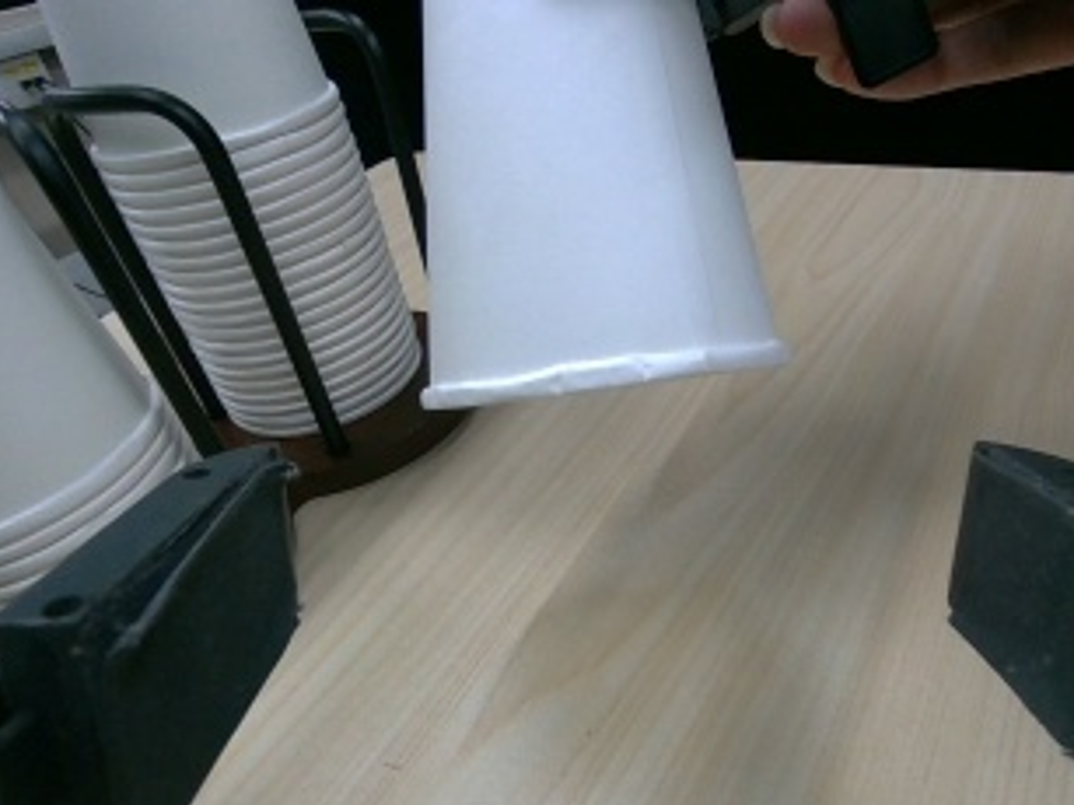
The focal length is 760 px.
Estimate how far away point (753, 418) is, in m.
0.249
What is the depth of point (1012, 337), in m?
0.263
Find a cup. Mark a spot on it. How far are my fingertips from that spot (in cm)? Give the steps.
Where the fingertips would meet: at (628, 471), depth ~ 11.4 cm
Cup: at (592, 194), depth ~ 13.0 cm
Ahead = object depth - fingertip depth = 13.0 - 11.4 = 1.6 cm
Right of the fingertips ~ -0.5 cm
Down from the fingertips ~ -4.6 cm
Total distance = sqrt(ahead**2 + right**2 + down**2) = sqrt(1.6**2 + (-0.5)**2 + (-4.6)**2) = 4.9 cm
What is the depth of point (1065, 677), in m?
0.075
